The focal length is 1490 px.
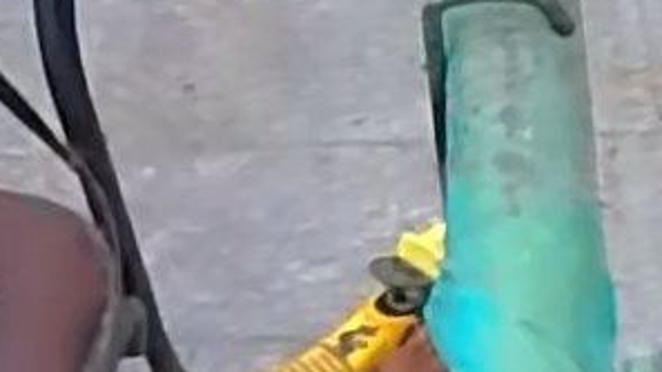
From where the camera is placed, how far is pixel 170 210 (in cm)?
187.0

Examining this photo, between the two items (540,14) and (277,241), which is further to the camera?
(277,241)

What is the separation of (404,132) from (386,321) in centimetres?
124.3

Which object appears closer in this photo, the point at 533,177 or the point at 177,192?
the point at 533,177

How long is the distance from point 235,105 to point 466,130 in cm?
146.7

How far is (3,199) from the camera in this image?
135.3cm

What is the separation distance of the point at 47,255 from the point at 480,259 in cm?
86.4

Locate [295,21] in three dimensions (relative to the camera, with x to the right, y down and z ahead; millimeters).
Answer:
(-49, -228, 2056)

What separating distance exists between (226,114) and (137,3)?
0.225 m

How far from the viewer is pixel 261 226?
183.0cm

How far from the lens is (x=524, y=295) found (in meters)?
0.457

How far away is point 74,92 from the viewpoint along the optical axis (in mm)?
1212

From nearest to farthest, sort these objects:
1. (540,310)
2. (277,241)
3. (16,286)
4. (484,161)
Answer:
(540,310) < (484,161) < (16,286) < (277,241)

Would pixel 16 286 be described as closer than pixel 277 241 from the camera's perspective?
Yes

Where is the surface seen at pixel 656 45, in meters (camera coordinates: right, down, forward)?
(0.432, -0.187, 1.947)

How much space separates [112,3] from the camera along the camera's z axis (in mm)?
2058

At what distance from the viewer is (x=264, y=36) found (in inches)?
80.58

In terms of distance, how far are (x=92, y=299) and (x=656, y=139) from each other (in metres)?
0.882

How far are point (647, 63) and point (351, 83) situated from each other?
393mm

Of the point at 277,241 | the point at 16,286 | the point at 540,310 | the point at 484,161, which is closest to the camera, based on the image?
the point at 540,310

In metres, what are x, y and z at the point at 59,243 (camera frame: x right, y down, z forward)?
(-0.233, 0.050, 1.302)

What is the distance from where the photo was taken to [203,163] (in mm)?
1915

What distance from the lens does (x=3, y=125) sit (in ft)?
6.509
